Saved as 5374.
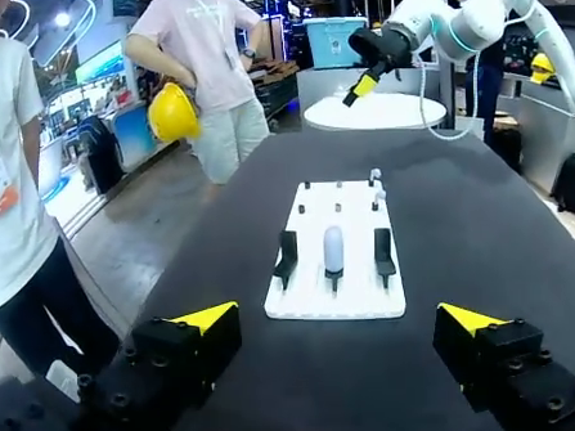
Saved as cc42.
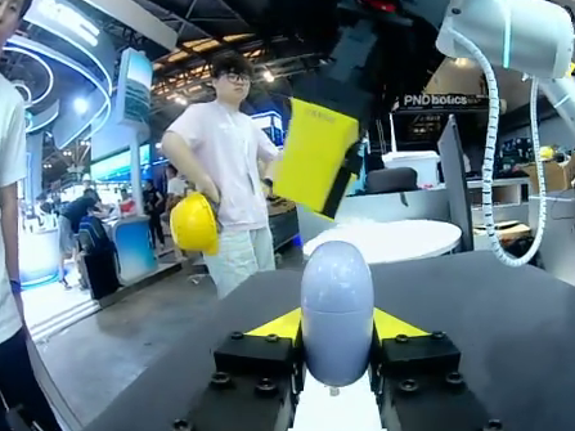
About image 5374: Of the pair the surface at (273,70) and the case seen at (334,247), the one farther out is the surface at (273,70).
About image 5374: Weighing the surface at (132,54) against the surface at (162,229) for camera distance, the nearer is the surface at (132,54).
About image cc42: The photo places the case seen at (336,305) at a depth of 0.08 m.
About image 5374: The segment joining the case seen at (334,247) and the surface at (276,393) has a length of 0.16 m.
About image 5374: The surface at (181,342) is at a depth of 0.07 m.
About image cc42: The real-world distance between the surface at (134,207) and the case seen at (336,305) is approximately 3.65 m.
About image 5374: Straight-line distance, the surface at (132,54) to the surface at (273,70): 2.49 m.
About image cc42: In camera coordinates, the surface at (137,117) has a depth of 2.82 m.
